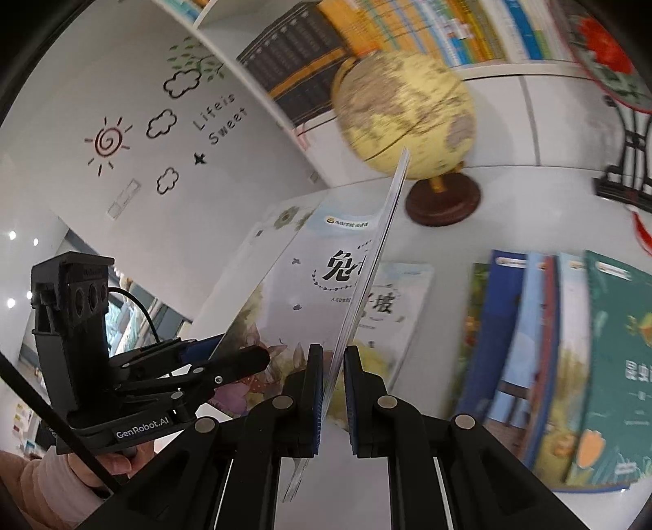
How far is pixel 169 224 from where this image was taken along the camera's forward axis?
49.39 inches

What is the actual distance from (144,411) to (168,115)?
1780 millimetres

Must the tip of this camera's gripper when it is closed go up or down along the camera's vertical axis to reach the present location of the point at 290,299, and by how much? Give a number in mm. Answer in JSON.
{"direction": "up", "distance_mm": 28}

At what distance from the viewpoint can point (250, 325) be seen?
0.649ft

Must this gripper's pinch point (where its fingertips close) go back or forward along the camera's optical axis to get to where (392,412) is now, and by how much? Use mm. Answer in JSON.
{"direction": "back", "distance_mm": 58}

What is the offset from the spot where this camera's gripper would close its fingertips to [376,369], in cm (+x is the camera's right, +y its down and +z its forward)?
(5.2, 5.5, 14.2)

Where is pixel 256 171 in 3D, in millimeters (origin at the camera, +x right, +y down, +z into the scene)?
(-519, -843, 1610)

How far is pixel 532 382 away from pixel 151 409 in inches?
10.97

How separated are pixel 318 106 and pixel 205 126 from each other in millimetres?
1367

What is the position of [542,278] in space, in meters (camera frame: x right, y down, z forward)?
(0.227, -0.011, 0.196)

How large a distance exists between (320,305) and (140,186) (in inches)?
60.18

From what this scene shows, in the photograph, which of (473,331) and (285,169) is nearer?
(473,331)

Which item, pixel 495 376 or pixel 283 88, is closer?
pixel 495 376

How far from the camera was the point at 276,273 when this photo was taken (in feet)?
0.737

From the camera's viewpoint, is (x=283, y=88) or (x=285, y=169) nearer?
(x=283, y=88)

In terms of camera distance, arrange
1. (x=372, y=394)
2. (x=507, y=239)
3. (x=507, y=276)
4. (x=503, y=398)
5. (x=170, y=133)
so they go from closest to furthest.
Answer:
(x=372, y=394) → (x=503, y=398) → (x=507, y=276) → (x=507, y=239) → (x=170, y=133)

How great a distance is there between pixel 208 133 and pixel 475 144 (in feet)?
5.371

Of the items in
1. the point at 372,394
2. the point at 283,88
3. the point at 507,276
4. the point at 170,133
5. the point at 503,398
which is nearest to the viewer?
the point at 372,394

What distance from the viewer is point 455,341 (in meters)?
0.251

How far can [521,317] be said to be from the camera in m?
0.194

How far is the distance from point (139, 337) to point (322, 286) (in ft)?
5.668

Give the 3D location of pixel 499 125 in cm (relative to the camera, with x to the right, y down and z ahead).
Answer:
(28.4, -27.3, 27.9)

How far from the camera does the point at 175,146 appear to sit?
1.163m

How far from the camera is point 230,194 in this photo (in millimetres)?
1499

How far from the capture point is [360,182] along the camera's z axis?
561 millimetres

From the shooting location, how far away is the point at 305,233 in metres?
0.238

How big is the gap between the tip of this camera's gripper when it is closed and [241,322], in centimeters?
10.3
